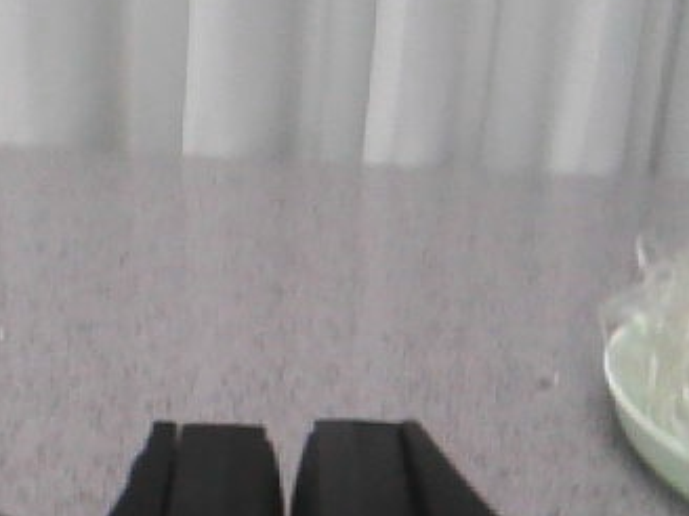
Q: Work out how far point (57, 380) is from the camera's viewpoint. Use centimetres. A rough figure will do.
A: 37 cm
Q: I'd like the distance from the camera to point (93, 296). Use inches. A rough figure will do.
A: 18 in
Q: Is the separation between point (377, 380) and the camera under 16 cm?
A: nope
